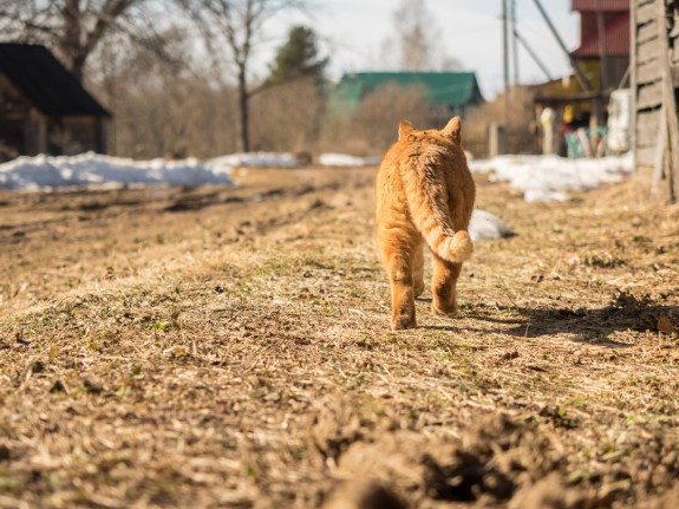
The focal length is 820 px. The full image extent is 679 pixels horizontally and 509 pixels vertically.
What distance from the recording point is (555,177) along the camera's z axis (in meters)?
15.9

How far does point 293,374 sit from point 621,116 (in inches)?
811

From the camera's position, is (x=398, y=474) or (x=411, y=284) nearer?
(x=398, y=474)

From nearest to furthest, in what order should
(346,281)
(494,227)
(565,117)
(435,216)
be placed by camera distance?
(435,216) < (346,281) < (494,227) < (565,117)

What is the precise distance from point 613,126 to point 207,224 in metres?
14.6

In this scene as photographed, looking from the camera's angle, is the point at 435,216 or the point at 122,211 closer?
the point at 435,216

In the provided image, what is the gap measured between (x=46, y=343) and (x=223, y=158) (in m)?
29.0

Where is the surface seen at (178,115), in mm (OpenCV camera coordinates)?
(-9163, -7950, 46441)

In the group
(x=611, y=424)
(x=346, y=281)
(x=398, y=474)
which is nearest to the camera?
(x=398, y=474)

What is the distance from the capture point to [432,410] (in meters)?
3.27

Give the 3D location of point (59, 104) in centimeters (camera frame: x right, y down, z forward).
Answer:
(-1084, -581, 3149)

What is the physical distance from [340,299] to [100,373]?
7.35 ft

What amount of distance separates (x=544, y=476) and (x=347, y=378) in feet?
4.25

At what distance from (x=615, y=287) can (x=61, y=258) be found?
247 inches

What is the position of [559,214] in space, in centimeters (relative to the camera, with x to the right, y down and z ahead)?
(296, -54, 1101)

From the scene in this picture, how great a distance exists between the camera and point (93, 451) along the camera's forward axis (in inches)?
106

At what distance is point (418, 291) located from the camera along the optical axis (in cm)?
562

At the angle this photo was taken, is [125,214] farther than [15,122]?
No

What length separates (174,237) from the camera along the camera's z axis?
421 inches

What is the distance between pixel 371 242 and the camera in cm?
853

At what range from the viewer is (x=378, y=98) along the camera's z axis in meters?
43.2

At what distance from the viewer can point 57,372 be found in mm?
3689

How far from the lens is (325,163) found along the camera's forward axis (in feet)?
110
